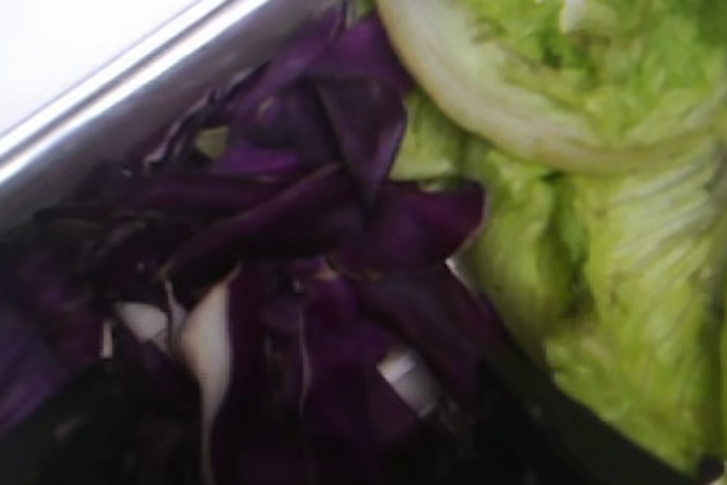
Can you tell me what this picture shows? It is a blurry close-up of chopped purple cabbage beside pale green leafy vegetables, with a shiny metal edge at the upper left.
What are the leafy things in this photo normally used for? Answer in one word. Eating
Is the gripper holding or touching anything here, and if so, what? No gripper can be clearly made out in the photo, so I can't tell whether it is holding or touching anything.
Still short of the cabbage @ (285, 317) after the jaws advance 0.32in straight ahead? yes
